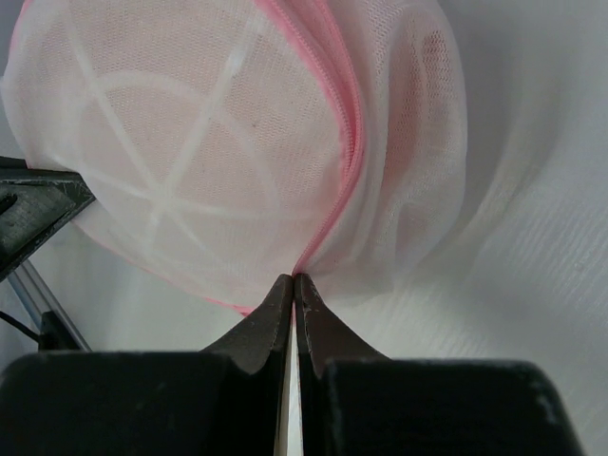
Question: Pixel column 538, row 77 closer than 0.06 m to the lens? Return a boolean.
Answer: False

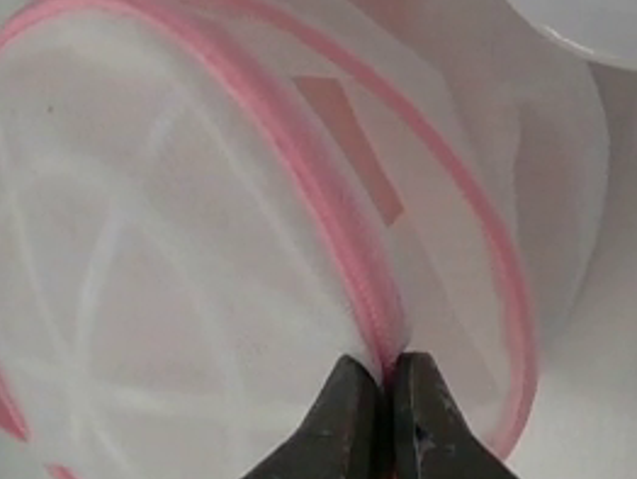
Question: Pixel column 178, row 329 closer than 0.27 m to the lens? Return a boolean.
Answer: True

